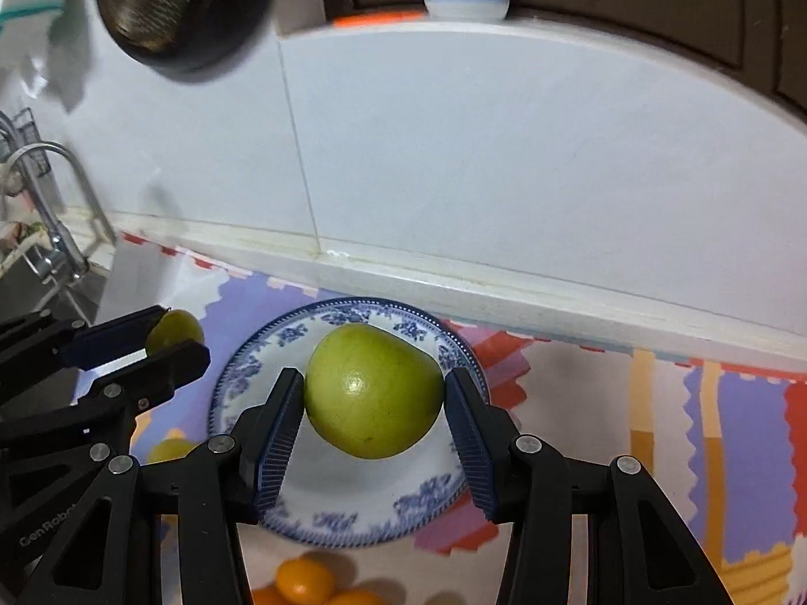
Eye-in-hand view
Okay, the orange at pixel column 305, row 582 versus the yellow-green fruit at pixel column 373, row 392: which one's closer to the camera?
Of the orange at pixel column 305, row 582 and the yellow-green fruit at pixel column 373, row 392, the camera is closer to the yellow-green fruit.
Give me the direct distance from the plate at pixel column 338, row 499 to the yellow-green fruit at pixel column 373, row 392. Use centimeters.
Taking depth into account, the plate at pixel column 338, row 499 and the yellow-green fruit at pixel column 373, row 392 are 15.3 cm apart.
I'm about to grab the yellow-green fruit at pixel column 373, row 392. How wide is it, in centimeters?
A grasp on the yellow-green fruit at pixel column 373, row 392 requires a jaw opening of about 4.6 cm.
